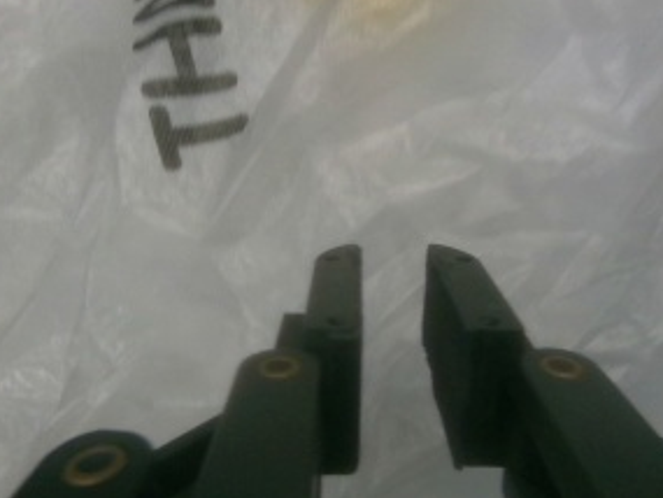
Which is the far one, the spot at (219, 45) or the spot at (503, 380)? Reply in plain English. The spot at (219, 45), it's more distant.
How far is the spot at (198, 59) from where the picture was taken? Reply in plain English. That's 18.2 cm.
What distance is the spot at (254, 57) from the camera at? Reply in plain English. 18.2 cm.
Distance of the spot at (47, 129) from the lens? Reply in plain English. 18.4 cm, roughly.
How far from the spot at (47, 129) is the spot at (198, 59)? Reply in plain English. ~6.0 cm
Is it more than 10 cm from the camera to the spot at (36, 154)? Yes.
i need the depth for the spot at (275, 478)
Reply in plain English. The depth is 5.2 cm.
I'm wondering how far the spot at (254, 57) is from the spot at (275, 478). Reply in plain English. 16.1 cm or so.
